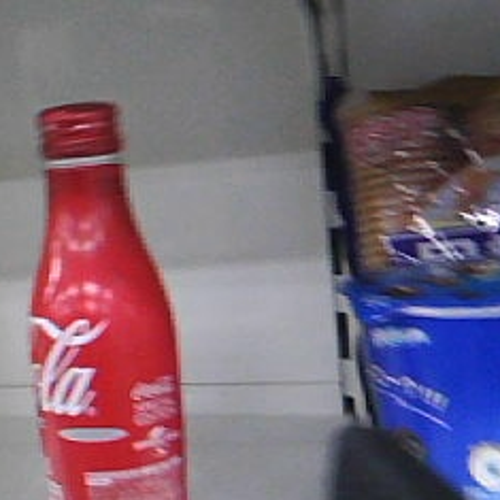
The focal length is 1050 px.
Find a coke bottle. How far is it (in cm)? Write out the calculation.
Location: (103, 328)
Edge pixels: (37, 387), (177, 373)
Span in pixels = sqrt((177 - 37)^2 + (387 - 373)^2) = 141 px
Real span ≈ 4.8 cm
Distance = focal length * real span / span in pixels = 1050 * 4.8 / 141 = 35.7 cm
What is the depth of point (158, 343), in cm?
35.6
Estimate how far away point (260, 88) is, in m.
0.62
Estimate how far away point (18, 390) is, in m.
0.68
